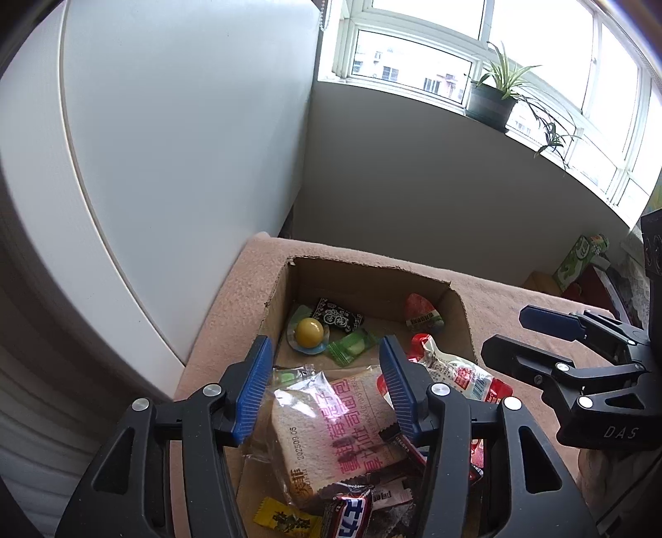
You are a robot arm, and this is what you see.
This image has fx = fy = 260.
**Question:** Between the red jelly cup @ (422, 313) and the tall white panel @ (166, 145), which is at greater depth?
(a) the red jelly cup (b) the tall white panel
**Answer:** a

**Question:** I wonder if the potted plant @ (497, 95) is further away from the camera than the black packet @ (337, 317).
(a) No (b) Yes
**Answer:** b

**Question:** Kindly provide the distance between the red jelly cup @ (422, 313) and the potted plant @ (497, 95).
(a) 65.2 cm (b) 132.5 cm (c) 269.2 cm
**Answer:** a

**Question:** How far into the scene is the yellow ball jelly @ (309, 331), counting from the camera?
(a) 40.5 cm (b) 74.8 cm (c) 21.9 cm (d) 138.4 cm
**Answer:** c

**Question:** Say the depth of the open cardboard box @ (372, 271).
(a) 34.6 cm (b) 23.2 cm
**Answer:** b

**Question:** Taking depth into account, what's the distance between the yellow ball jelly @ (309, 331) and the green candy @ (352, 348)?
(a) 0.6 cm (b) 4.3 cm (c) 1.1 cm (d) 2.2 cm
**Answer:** b

